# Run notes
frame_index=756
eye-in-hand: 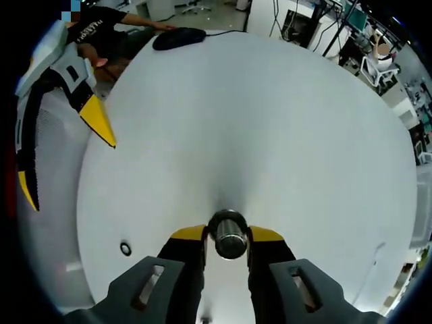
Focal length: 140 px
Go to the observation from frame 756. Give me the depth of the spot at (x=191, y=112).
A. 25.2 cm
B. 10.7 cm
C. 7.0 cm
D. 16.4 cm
D
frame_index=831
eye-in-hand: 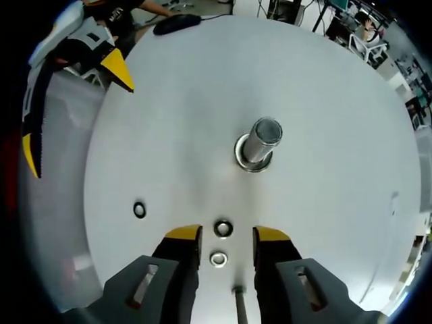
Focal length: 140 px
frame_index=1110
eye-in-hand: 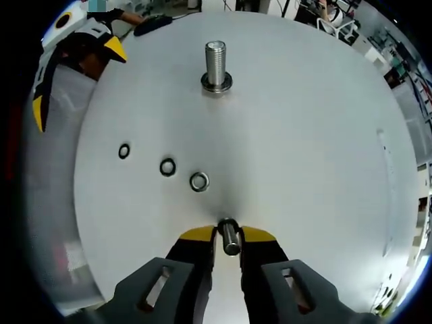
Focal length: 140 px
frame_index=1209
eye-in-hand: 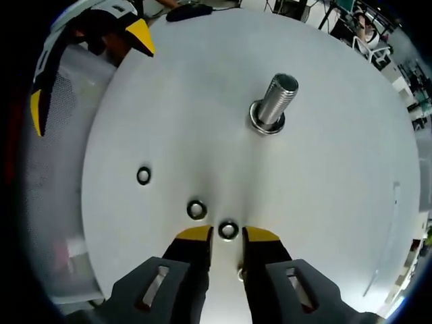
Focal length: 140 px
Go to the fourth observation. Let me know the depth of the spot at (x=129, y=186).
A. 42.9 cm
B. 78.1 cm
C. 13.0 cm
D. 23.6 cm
C
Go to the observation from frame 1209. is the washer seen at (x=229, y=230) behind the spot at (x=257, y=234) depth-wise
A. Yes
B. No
A
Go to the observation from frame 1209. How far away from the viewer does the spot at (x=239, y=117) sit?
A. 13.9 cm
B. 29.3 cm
A
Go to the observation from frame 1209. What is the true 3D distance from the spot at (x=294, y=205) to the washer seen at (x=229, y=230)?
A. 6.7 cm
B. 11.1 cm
A
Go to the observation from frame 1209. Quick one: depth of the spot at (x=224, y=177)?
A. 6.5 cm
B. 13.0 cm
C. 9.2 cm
B
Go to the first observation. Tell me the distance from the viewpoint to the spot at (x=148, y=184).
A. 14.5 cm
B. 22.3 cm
A
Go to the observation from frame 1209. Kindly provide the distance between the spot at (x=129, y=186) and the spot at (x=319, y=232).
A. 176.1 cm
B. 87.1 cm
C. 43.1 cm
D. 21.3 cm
D
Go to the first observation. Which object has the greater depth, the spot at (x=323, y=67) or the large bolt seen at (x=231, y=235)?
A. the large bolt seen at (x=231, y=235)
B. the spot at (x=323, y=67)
B
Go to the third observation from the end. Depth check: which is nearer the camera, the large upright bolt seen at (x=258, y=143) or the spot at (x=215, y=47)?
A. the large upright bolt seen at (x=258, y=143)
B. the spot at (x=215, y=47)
A
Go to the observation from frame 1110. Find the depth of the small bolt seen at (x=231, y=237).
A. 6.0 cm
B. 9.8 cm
B
